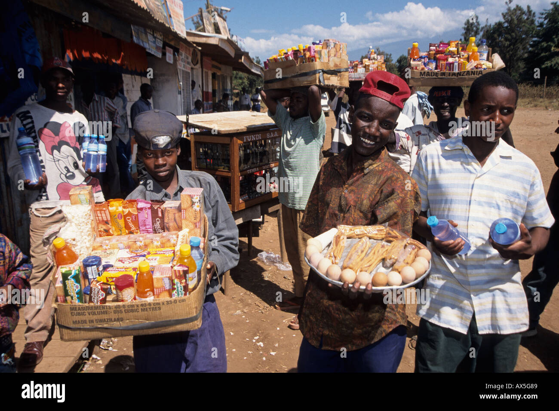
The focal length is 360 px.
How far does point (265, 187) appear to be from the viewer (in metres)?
5.52

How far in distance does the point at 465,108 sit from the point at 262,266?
4.09 meters

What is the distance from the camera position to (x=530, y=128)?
51.6ft

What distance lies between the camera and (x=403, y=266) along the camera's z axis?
167cm

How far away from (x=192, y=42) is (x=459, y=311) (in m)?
12.0

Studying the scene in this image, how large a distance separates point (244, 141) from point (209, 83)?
44.6 ft

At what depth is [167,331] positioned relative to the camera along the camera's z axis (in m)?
1.69

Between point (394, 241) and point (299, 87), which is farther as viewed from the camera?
point (299, 87)

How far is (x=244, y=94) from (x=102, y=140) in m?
21.0

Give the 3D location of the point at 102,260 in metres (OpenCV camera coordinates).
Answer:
(-0.89, 0.28, 1.81)

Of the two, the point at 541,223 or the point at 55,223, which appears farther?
the point at 55,223

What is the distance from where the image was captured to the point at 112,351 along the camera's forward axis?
365cm

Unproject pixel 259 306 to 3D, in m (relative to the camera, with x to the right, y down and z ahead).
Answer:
(-0.26, 1.32, 4.64)

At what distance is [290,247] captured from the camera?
4449 millimetres

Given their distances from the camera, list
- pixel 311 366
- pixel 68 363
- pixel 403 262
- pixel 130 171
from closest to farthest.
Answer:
pixel 403 262 < pixel 311 366 < pixel 68 363 < pixel 130 171

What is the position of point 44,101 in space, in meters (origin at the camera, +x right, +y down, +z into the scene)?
(-2.25, -1.00, 3.42)

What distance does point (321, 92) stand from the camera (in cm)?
419

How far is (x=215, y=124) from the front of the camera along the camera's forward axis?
485cm

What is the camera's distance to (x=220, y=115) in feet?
18.9

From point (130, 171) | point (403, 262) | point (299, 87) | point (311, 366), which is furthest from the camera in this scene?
point (130, 171)

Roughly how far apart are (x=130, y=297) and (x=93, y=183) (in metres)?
2.25
